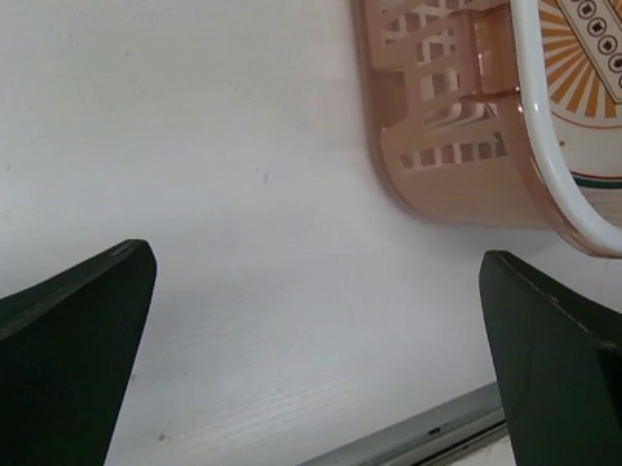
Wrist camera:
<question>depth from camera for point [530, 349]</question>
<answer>About 111mm.</answer>
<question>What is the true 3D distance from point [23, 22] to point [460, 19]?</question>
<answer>About 224mm.</answer>
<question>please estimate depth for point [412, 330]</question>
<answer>About 451mm.</answer>
